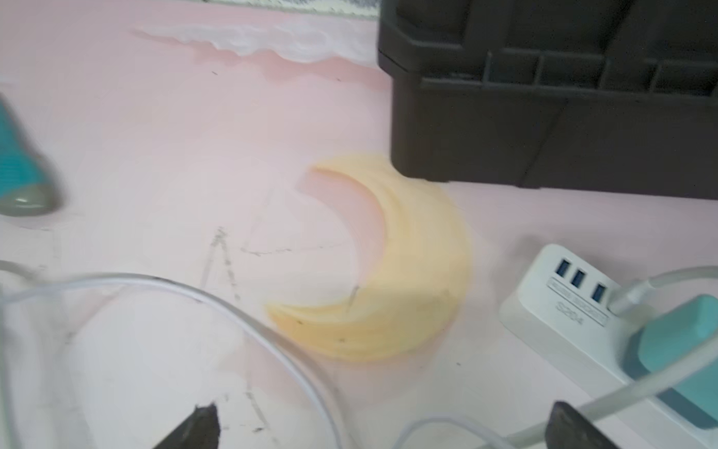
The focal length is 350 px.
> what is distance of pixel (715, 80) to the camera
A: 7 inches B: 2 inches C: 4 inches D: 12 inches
A
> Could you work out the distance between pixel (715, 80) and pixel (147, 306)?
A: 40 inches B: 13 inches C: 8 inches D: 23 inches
B
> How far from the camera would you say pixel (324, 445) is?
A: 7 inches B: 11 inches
A
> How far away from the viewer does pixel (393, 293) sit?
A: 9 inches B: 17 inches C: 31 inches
A
